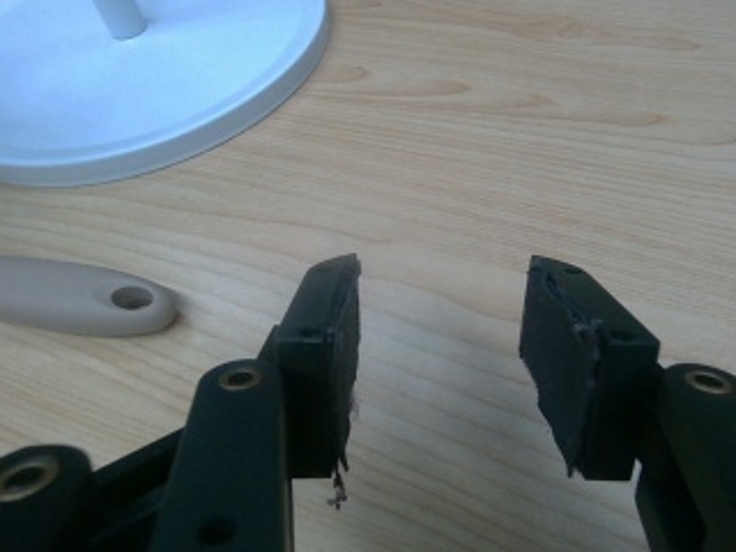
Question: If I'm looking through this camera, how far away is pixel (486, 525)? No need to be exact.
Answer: Approx. 13 centimetres

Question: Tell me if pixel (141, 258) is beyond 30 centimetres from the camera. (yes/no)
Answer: No

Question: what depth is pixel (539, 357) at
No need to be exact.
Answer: Approx. 9 centimetres

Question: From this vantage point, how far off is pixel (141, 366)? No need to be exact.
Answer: Approx. 17 centimetres

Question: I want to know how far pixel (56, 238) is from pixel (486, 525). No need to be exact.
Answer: Approx. 19 centimetres

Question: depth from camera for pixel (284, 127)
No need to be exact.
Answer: Approx. 23 centimetres

